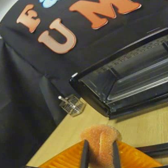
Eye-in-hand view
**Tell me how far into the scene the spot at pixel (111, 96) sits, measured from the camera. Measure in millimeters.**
Approx. 406 millimeters.

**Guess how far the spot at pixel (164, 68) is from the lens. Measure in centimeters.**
Approx. 33.4 centimeters.

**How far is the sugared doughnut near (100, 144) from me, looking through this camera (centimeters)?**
Approx. 12.7 centimeters.

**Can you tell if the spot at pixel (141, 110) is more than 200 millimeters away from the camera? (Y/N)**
Y.

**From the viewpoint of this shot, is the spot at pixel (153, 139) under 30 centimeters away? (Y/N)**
Y.

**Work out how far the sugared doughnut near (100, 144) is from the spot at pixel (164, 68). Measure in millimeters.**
Approx. 326 millimeters.

